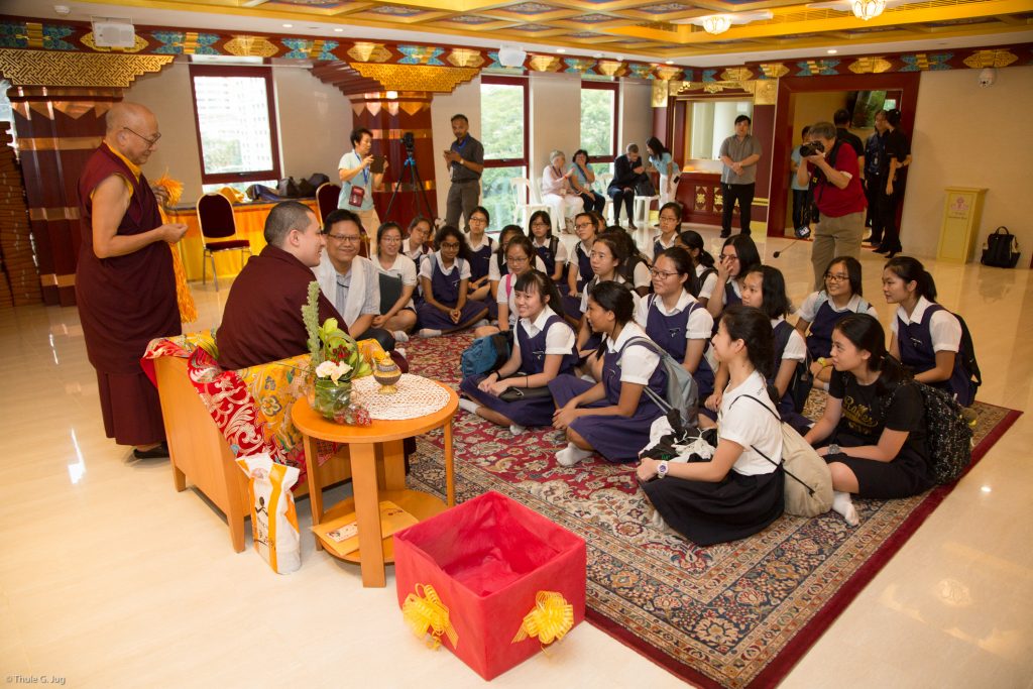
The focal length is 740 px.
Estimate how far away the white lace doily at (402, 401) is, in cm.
284.0
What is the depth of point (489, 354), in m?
4.20
